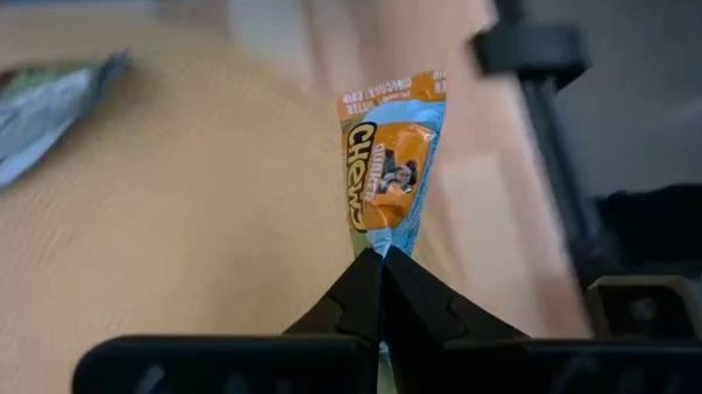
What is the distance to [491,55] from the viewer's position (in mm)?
193

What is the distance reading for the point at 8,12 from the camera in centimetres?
17.8

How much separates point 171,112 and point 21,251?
0.09 m

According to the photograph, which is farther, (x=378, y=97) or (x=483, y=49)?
(x=483, y=49)

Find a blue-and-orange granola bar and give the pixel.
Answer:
(389, 150)

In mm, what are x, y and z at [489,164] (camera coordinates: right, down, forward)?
(67, -16, 183)

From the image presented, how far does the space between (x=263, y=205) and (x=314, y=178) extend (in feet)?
0.09

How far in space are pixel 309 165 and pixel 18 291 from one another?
131mm

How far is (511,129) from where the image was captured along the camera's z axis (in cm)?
18.9

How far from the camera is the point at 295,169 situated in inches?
6.83

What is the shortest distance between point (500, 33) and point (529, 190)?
0.08 meters

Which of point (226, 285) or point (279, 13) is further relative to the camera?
point (279, 13)

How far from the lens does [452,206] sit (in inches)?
6.95

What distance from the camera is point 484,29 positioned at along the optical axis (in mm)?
197

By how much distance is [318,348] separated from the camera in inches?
1.37

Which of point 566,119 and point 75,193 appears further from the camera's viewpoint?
point 566,119

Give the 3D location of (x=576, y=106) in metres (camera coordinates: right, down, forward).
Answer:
(0.117, -0.047, 0.195)

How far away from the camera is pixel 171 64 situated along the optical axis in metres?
0.18
